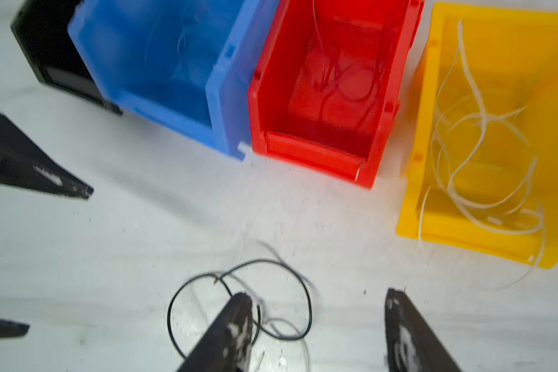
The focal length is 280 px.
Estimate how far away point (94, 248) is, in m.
0.32
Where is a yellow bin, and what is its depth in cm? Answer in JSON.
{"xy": [534, 53], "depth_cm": 24.7}
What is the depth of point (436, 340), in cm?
7.2
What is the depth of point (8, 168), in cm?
19.5
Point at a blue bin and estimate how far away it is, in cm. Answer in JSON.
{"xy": [169, 26], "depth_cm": 31.8}
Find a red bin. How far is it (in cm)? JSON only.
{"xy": [325, 84], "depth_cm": 31.4}
